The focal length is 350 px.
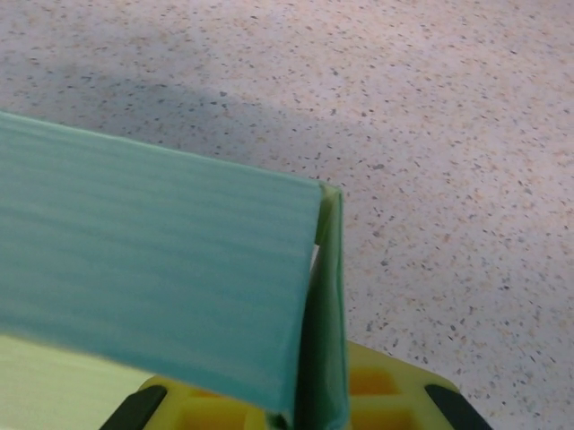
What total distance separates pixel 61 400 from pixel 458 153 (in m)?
0.259

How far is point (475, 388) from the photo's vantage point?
184 mm

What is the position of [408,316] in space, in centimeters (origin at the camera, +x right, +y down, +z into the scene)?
(6.6, 5.4, 19.2)

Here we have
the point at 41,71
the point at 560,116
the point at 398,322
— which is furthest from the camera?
the point at 560,116

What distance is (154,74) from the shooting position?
0.729 feet

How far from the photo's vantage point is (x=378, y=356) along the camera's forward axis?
0.248ft

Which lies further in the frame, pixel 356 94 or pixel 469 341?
pixel 356 94

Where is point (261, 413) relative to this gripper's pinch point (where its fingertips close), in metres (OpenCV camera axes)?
(-0.006, -0.003, -0.036)

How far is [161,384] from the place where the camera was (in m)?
0.065

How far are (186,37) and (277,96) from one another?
0.246ft

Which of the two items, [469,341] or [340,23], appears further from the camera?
[340,23]

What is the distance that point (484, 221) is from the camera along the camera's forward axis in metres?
0.217

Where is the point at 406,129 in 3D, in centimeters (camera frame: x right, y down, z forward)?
(7.8, -5.9, 23.2)

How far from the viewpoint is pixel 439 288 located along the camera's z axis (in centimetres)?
19.9

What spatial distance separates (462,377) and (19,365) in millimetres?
217

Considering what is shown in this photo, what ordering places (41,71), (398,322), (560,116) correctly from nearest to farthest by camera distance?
(398,322), (41,71), (560,116)

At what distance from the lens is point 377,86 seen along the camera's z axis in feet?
0.789

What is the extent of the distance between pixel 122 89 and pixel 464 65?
23.8cm

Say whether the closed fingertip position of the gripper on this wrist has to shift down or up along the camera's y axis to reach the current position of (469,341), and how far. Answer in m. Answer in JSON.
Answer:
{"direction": "down", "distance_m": 0.033}

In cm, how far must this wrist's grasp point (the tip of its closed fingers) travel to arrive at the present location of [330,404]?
3.5

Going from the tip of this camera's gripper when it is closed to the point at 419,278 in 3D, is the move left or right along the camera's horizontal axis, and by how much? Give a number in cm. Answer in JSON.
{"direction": "right", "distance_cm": 7.3}

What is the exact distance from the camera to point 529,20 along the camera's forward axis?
0.922ft

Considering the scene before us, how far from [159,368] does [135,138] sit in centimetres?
17.9

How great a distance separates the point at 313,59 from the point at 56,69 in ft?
0.537

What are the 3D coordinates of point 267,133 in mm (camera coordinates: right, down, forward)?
(-13, -53, 218)

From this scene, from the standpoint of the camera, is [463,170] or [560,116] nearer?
[463,170]

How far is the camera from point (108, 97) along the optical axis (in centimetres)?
21.3
